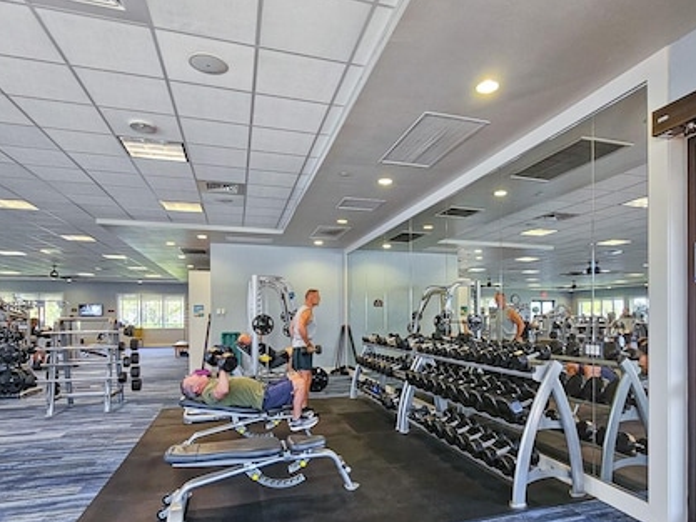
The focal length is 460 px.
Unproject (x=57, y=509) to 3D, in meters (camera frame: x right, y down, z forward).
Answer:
(-1.92, 1.67, 3.03)

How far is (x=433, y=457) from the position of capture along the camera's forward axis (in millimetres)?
3878

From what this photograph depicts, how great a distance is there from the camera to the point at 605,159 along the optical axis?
12.3 feet

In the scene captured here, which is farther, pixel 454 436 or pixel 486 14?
pixel 454 436

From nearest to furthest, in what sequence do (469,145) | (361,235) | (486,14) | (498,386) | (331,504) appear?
(486,14) < (331,504) < (498,386) < (469,145) < (361,235)

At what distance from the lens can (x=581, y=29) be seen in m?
2.46

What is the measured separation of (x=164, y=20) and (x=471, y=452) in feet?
11.7

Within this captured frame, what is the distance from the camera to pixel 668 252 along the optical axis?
2.51 m

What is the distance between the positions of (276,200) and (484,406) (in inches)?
167

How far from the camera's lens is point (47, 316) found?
20.0 m

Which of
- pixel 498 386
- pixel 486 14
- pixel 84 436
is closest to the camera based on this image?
pixel 486 14

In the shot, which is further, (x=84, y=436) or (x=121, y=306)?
(x=121, y=306)

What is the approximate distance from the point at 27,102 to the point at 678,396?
4.95 meters

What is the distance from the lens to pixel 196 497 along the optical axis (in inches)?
125

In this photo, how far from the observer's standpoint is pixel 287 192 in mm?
6146

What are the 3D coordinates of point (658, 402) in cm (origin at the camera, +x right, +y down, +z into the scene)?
(184, 84, 248)

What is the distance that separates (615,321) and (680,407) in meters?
0.96

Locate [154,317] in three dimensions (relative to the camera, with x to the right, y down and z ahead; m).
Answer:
(-7.85, 2.45, 19.26)

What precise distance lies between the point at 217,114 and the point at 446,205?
114 inches

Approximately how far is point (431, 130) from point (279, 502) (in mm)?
3054

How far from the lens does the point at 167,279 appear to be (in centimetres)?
1861

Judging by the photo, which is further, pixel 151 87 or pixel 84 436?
pixel 84 436

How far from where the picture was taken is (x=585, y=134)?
347 centimetres
